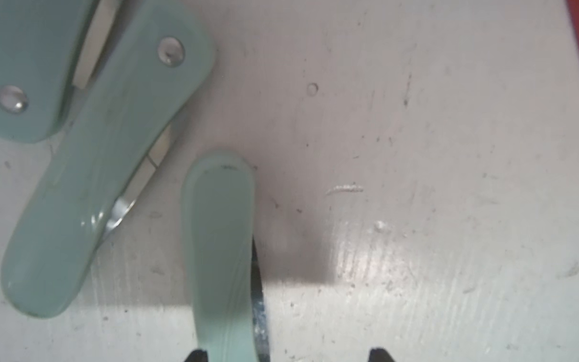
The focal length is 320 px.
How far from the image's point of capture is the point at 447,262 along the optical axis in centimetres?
12.2

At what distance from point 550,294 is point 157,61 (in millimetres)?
160

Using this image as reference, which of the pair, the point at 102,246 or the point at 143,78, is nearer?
the point at 143,78

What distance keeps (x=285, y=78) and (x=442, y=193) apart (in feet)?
0.21

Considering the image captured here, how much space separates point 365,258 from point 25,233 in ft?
0.34

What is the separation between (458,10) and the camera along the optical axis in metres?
0.10

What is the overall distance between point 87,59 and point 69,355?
94 millimetres

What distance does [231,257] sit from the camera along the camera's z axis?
0.315 feet

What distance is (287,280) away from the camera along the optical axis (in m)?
0.11

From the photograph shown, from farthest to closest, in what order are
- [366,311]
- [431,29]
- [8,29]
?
[366,311], [431,29], [8,29]

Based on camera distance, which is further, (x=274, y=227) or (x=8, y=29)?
(x=274, y=227)

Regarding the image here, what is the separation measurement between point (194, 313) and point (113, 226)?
0.04 m

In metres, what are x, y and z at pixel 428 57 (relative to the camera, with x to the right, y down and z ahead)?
(0.041, -0.035, 0.098)

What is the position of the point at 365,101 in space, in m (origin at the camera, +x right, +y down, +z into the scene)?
(0.023, -0.023, 0.098)

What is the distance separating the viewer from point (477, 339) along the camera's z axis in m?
0.14

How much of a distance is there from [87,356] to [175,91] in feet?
0.31

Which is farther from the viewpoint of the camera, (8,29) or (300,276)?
(300,276)

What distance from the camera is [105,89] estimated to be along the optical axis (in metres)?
0.08

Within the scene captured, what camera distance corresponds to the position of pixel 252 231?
95 mm

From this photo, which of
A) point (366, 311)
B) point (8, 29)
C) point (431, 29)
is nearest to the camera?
point (8, 29)

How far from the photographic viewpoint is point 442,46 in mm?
97

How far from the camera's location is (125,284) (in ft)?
0.34

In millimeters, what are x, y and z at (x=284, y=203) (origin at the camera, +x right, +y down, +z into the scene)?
(-2, 7, 104)
